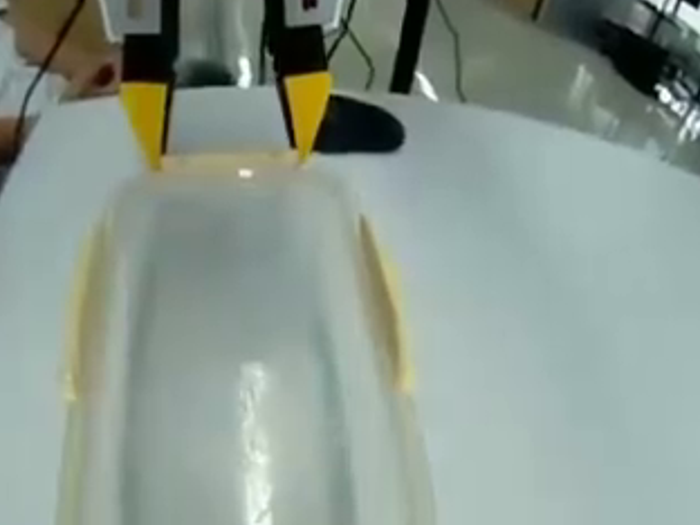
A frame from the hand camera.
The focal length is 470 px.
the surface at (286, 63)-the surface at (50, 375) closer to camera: the surface at (286, 63)
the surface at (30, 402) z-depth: 0.210 meters
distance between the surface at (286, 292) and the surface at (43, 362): 0.153 meters
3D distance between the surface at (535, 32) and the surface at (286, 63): 4.328 meters
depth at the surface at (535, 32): 3.630 meters
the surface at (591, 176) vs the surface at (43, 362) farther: the surface at (591, 176)
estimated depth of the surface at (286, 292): 0.209 meters
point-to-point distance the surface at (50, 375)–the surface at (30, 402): 0.020 meters
